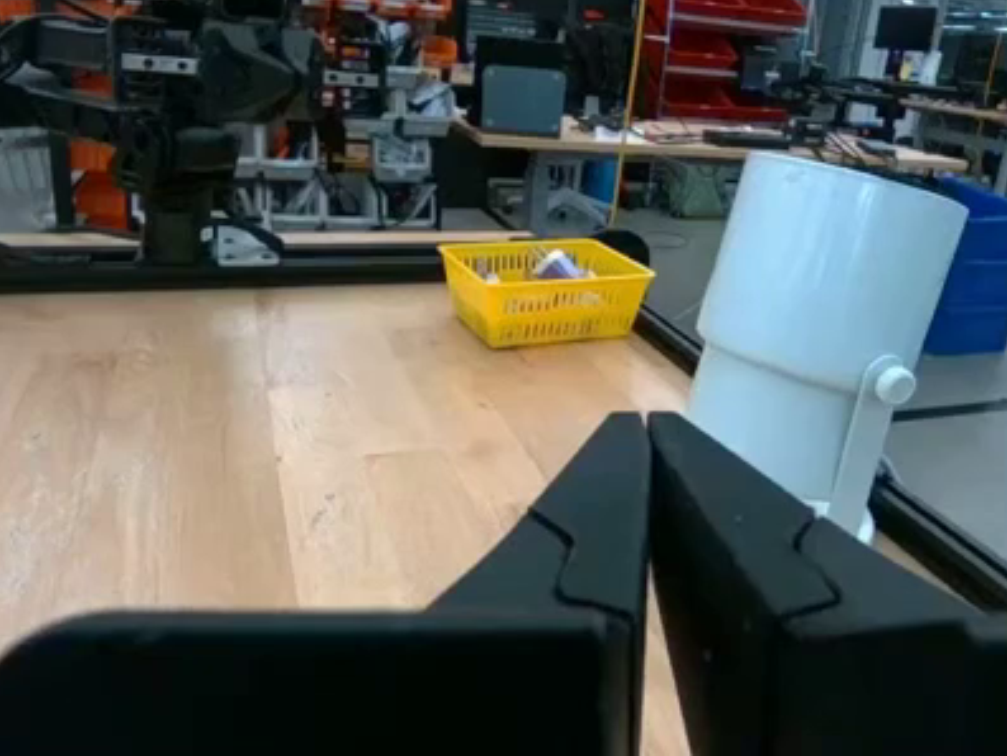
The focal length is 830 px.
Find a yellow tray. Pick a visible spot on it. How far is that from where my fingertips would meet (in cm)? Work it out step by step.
Where the fingertips would meet: at (640, 445), depth ~ 10.9 cm
Yellow tray: at (526, 310), depth ~ 64.4 cm
Ahead = object depth - fingertip depth = 64.4 - 10.9 = 53.5 cm
Right of the fingertips ~ -3.7 cm
Down from the fingertips ~ -1.4 cm
Distance = sqrt(ahead**2 + right**2 + down**2) = sqrt(53.5**2 + (-3.7)**2 + (-1.4)**2) = 53.6 cm
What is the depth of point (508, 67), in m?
2.302
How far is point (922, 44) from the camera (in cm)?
477.4
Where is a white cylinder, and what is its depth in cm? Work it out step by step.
Pixel: (843, 237)
Edges: (703, 302), (911, 367)
Span in pixels = sqrt((911 - 703)**2 + (367 - 302)**2) = 218 px
Actual span ~ 9.9 cm
Distance = focal length * actual span / span in pixels = 830 * 9.9 / 218 = 37.7 cm
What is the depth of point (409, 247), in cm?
83.5
